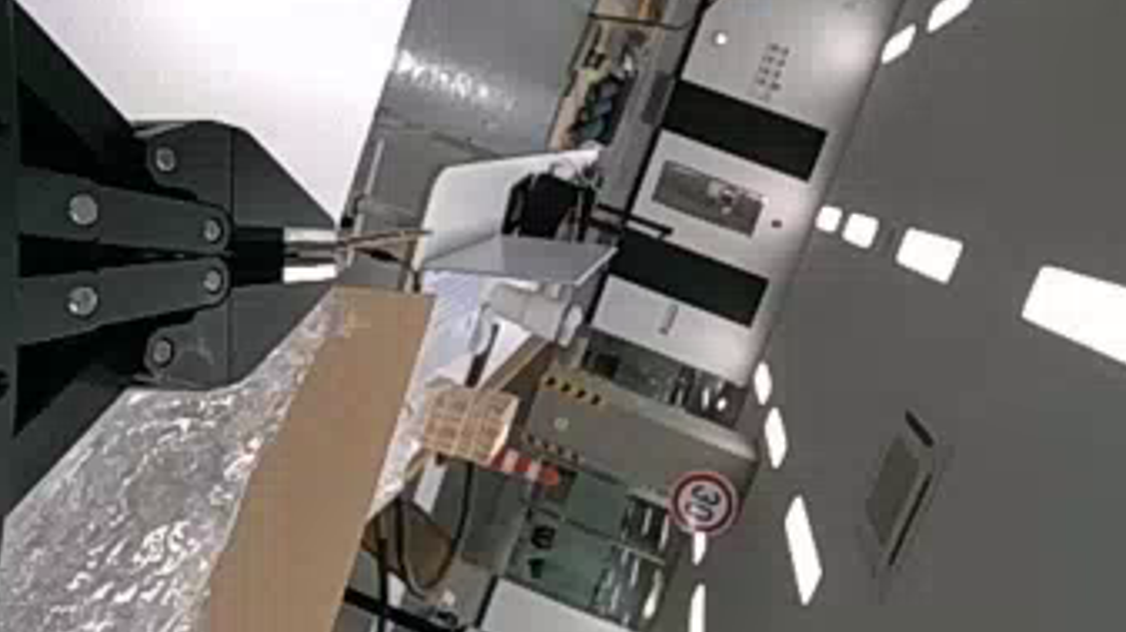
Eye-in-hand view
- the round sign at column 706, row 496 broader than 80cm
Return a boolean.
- false
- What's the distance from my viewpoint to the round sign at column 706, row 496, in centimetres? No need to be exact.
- Looks like 496cm.
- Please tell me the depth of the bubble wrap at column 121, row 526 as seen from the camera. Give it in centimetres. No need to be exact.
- About 43cm.
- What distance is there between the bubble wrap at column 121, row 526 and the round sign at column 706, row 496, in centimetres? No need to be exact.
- Roughly 485cm in a straight line.
